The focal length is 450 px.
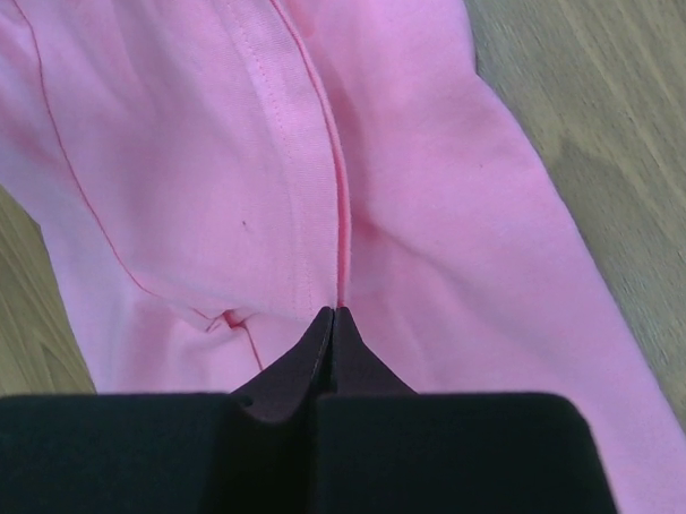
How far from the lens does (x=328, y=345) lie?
0.361 feet

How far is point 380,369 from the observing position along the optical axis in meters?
0.093

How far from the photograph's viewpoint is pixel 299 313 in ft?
0.588

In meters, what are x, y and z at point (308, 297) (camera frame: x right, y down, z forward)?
(-0.014, 0.016, 0.176)

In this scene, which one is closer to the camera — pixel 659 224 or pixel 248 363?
pixel 659 224

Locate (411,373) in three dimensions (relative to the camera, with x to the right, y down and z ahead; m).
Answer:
(0.029, 0.049, 0.189)

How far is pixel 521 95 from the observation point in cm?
16.6

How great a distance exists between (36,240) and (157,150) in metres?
0.098

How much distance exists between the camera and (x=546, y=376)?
17.5cm

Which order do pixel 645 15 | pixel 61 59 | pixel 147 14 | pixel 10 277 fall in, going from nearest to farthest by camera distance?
pixel 645 15 → pixel 147 14 → pixel 61 59 → pixel 10 277

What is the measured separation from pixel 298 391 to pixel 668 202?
0.506ft

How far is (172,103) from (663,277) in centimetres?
20.9

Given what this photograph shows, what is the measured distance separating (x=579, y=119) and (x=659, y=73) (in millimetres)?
29

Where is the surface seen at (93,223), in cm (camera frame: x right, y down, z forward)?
(-12.0, -1.6, 21.5)

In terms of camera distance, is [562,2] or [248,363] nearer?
[562,2]

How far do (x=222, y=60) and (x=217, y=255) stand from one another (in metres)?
0.079

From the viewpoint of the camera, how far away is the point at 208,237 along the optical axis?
0.195 m

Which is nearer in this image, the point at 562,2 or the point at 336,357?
the point at 336,357

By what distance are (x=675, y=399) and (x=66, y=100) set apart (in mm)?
292

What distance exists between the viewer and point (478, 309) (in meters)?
0.176

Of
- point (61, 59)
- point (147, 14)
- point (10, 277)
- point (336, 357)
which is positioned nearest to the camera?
point (336, 357)

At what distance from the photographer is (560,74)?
0.529 feet

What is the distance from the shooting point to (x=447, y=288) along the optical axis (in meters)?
0.179
